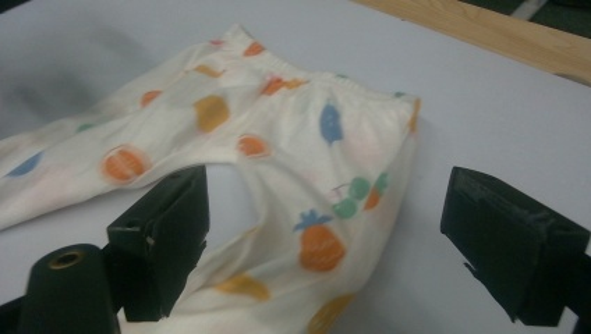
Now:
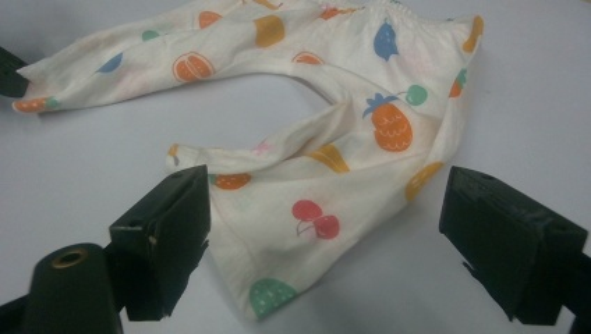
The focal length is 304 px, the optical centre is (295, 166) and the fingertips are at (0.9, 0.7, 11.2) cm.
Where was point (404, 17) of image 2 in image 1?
[350, 94]
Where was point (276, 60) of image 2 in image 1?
[219, 148]
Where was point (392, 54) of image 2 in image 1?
[335, 141]
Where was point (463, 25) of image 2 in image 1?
[408, 105]
